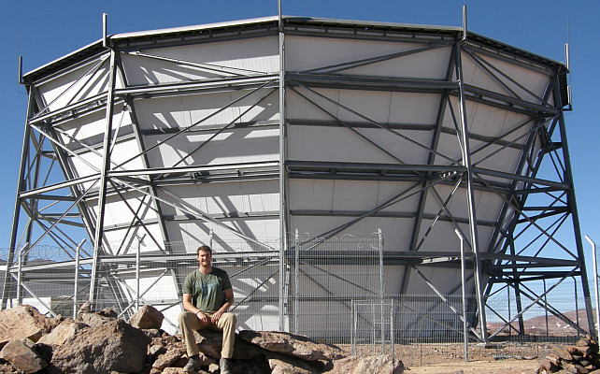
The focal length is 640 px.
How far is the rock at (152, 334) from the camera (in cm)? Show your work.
Opposite edges: (143, 333), (162, 333)
Real size ≈ 26.1 cm
Size in pixels = 162 − 143 = 19 px
Depth = focal length × real size / size in pixels = 640 × 26.1 / 19 = 879.2 cm
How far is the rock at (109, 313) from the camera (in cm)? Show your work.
Opposite edges: (98, 311), (118, 316)
Real size ≈ 28.7 cm
Size in pixels = √((118 − 98)² + (316 − 311)²) = 21 px
Depth = focal length × real size / size in pixels = 640 × 28.7 / 21 = 874.7 cm
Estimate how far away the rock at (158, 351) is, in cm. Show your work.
Opposite edges: (148, 349), (166, 349)
Real size ≈ 23.7 cm
Size in pixels = 166 − 148 = 18 px
Depth = focal length × real size / size in pixels = 640 × 23.7 / 18 = 842.7 cm
